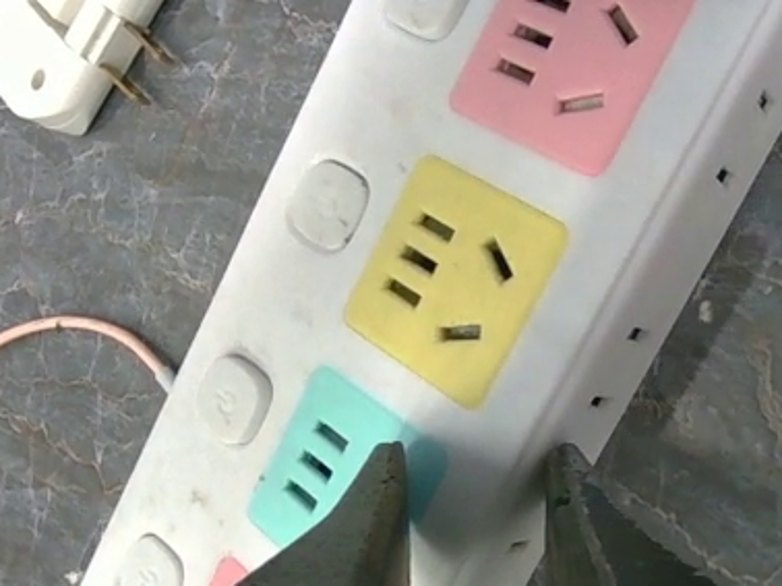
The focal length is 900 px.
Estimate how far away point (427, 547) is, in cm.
15.0
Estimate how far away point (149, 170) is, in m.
0.235
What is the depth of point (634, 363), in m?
0.150
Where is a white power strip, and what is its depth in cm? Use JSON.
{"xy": [238, 466], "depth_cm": 17.1}
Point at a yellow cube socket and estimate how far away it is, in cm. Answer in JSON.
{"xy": [470, 249], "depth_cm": 14.8}
